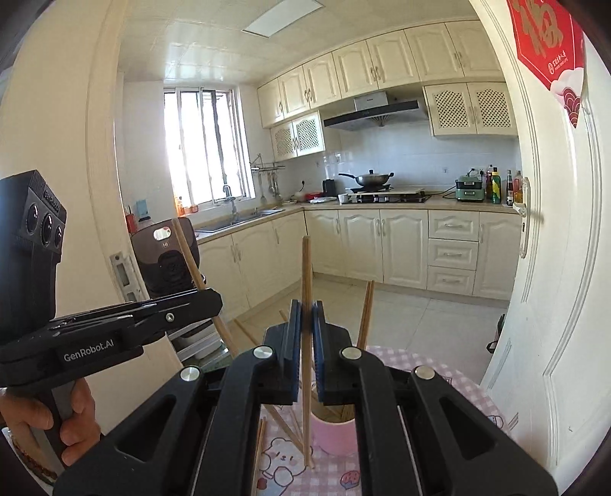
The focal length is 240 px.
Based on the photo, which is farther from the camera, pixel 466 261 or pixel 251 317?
pixel 251 317

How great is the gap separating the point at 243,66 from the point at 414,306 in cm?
268.7

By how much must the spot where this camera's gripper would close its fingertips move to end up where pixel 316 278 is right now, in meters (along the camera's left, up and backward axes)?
(-0.114, -0.277, -2.347)

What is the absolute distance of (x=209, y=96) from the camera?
6.601 ft

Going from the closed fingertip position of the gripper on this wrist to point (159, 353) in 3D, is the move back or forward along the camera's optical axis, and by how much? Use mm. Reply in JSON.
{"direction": "forward", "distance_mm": 259}

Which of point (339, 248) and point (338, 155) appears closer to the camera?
point (339, 248)

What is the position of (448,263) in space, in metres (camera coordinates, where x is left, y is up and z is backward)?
(-1.074, -0.109, -1.536)

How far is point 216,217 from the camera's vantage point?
2.193m

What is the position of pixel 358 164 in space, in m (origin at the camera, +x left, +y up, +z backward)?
(-0.550, 0.876, -2.298)

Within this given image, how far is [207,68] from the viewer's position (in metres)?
1.594

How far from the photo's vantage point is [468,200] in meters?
1.419

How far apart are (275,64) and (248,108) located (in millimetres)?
635

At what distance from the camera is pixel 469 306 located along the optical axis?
1.448 meters

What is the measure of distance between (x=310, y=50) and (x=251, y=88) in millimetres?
932

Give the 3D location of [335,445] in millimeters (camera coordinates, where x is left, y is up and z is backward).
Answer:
(-39, -255, -224)

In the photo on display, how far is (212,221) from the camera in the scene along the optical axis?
2159mm

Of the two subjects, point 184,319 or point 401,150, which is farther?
point 401,150

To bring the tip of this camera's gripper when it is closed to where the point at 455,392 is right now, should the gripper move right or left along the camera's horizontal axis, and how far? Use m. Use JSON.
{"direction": "right", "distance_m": 0.047}

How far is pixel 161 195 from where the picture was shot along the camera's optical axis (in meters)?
1.705

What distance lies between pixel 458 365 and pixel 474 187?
1206 millimetres

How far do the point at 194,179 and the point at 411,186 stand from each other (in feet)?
6.818

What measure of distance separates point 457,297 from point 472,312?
197mm

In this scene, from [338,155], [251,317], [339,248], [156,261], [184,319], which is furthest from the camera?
[338,155]

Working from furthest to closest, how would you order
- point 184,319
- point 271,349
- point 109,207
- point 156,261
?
point 156,261, point 109,207, point 184,319, point 271,349

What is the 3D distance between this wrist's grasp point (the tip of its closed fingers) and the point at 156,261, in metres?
0.829

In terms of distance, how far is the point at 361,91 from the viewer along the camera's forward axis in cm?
163.1

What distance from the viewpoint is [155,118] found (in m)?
1.547
